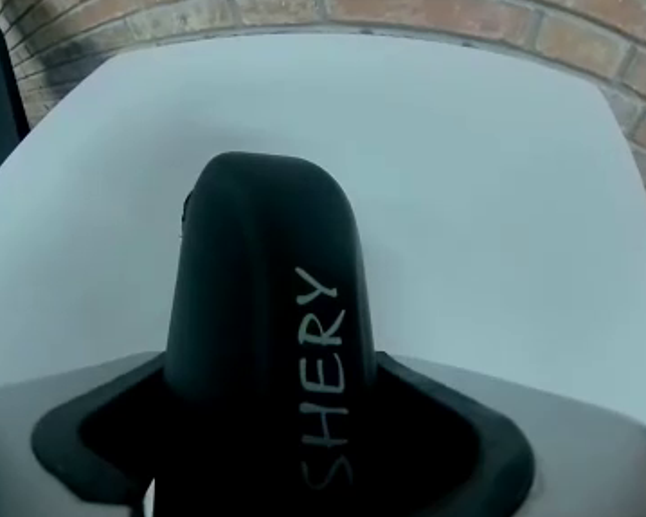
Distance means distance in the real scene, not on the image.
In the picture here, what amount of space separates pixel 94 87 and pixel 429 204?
53.6cm

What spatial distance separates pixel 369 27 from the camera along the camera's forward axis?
0.863 feet

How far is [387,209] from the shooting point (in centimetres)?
17.3

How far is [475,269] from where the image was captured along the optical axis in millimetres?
153

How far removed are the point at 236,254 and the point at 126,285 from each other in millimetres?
124

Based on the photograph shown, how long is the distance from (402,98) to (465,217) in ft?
0.413

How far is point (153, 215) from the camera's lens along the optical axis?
0.600ft

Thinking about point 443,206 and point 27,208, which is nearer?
point 443,206

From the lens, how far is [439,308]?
14.6 cm

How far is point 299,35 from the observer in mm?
287

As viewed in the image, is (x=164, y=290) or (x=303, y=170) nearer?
(x=303, y=170)

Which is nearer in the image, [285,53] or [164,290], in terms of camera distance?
[164,290]

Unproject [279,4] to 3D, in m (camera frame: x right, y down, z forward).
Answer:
(-0.041, -0.318, 0.256)

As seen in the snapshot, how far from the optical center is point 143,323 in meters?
0.149

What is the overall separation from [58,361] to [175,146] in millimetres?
206

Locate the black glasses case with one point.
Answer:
(254,337)

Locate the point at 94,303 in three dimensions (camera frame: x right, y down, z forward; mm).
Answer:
(-161, 38, 155)

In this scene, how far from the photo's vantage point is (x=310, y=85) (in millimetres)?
235
